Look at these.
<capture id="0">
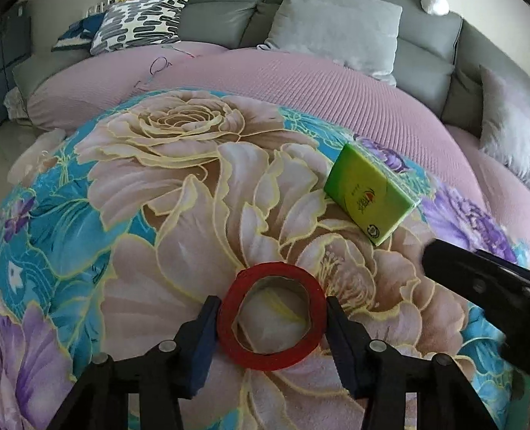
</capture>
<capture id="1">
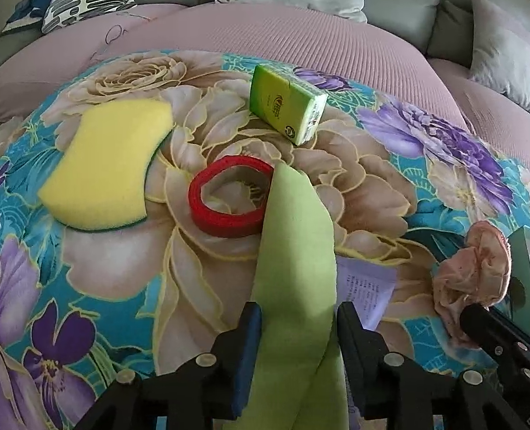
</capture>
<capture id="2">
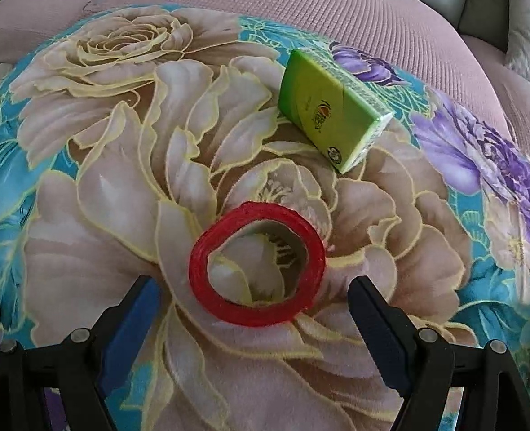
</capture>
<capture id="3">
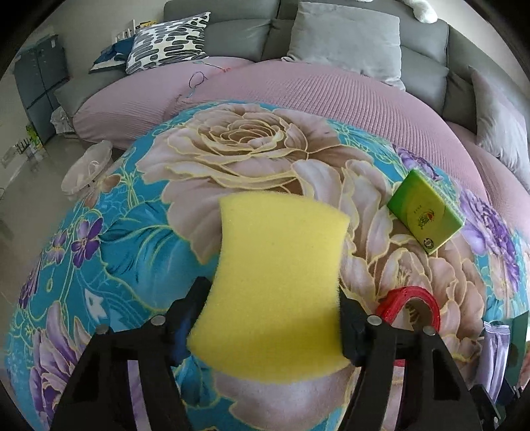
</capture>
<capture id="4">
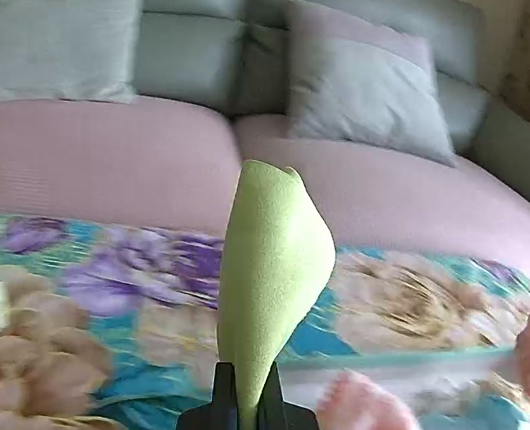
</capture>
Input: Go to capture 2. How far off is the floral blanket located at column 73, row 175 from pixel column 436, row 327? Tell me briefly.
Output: Somewhere around 212 mm.
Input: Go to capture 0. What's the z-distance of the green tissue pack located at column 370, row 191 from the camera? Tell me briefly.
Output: About 147 mm.
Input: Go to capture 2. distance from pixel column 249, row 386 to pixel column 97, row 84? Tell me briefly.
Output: roughly 211 mm
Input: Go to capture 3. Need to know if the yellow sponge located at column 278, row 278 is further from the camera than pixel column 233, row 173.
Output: No
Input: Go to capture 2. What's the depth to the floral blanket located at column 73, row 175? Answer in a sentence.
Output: It's roughly 125 mm from the lens.
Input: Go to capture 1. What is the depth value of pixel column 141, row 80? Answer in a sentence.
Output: It's 254 mm away.
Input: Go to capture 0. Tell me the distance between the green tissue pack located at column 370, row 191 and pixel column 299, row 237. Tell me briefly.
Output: Best guess: 58 mm.
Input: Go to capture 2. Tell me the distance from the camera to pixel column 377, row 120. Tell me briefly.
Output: About 118 mm.
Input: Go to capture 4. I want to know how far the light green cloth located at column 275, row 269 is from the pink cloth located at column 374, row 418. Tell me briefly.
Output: Around 154 mm.
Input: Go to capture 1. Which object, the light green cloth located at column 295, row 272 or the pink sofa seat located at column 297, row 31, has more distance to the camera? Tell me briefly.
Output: The pink sofa seat, by depth.
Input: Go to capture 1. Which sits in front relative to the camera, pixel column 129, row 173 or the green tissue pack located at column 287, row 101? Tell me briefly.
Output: Looks like pixel column 129, row 173.
